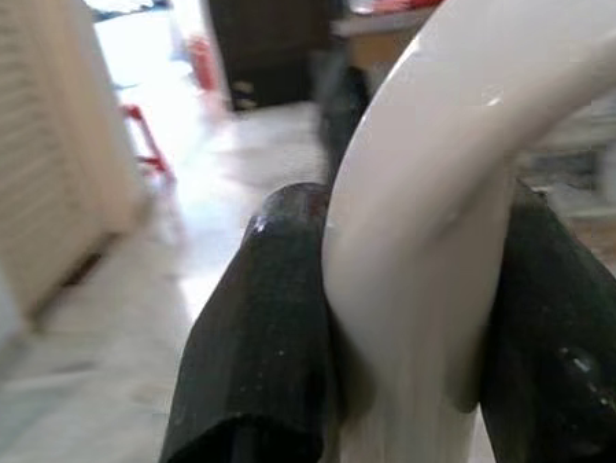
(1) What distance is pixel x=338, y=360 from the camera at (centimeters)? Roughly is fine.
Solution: 7 cm
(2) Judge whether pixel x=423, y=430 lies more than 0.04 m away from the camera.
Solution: yes
